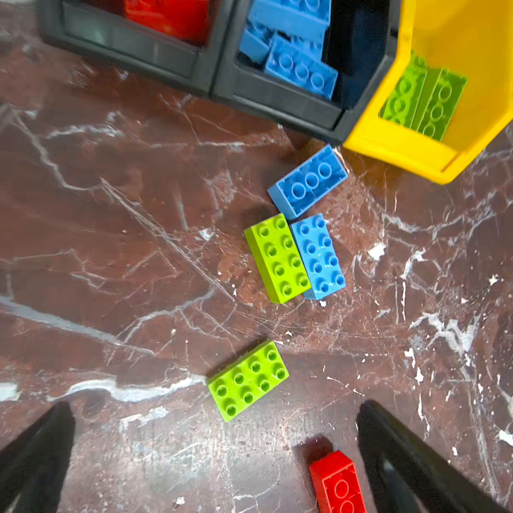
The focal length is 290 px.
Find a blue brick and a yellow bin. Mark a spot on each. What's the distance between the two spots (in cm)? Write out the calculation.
Blue brick: at (318, 256), depth ≈ 24.6 cm
Yellow bin: at (473, 54), depth ≈ 26.7 cm
Gap across the image ≈ 23.3 cm
Depth gap = 26.7 - 24.6 = 2.1 cm
Total distance = √(gap across the image² + depth gap²) = √(23.3² + 2.1²) = 23.4 cm
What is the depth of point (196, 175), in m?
0.244
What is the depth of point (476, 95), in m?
0.259
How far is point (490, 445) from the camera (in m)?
0.301
